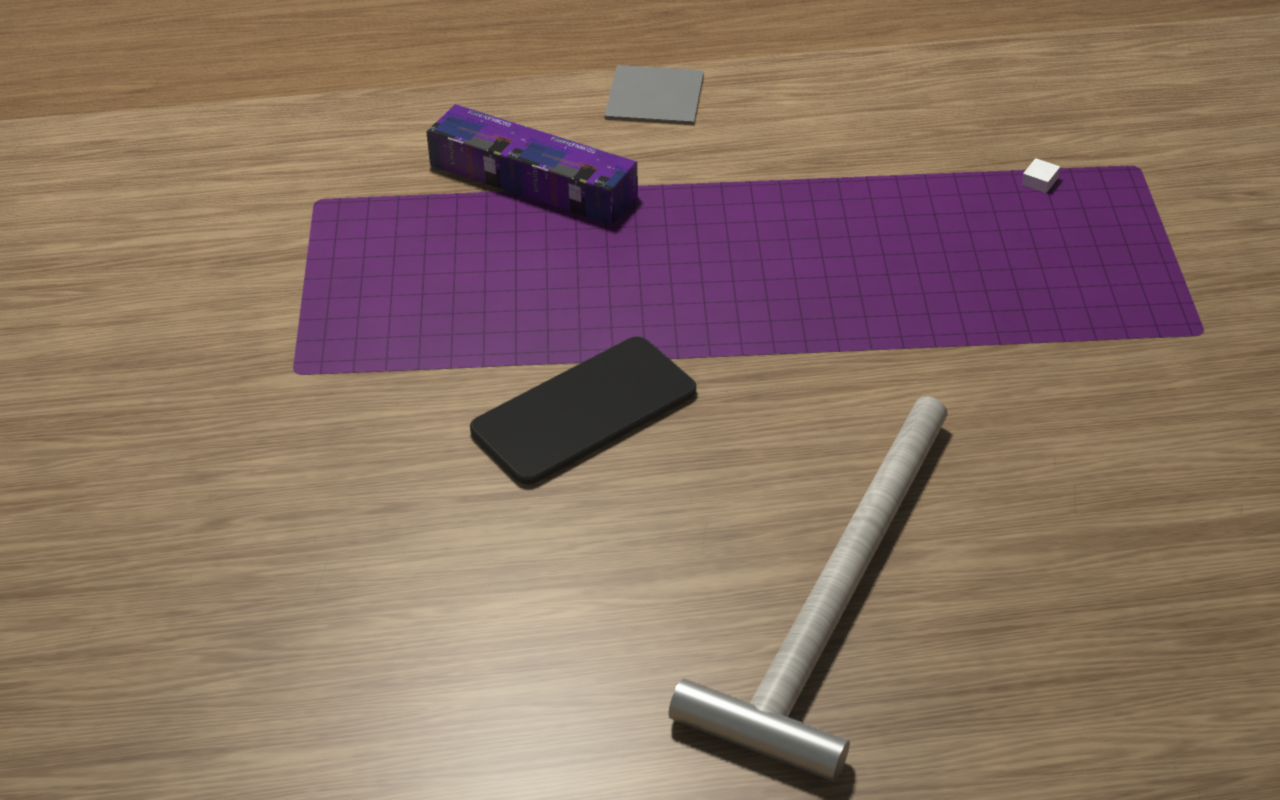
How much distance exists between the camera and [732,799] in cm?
114.9

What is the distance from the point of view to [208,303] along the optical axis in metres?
1.488

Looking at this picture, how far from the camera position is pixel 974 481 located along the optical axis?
1.336 meters

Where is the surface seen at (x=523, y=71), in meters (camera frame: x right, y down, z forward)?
(-0.190, -0.537, 3.103)

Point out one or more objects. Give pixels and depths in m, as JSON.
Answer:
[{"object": "phone", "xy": [582, 409], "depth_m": 1.383}, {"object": "block", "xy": [1040, 175], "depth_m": 1.569}]

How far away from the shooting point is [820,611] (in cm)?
122.1

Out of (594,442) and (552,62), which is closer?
(594,442)

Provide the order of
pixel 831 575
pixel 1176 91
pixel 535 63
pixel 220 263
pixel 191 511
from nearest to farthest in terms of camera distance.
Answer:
pixel 831 575
pixel 191 511
pixel 220 263
pixel 1176 91
pixel 535 63

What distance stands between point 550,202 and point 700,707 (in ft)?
1.781

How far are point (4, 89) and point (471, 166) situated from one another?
5.826 feet

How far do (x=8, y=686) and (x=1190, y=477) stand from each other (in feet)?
2.662

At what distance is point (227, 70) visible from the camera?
311.9cm

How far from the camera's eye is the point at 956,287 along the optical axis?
1.487 meters

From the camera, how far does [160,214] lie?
1.570 metres

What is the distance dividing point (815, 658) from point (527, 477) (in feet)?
0.838

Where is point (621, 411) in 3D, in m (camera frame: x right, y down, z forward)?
(-0.013, 0.008, 1.380)

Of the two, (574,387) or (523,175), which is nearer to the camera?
(574,387)

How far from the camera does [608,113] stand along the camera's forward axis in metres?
1.656
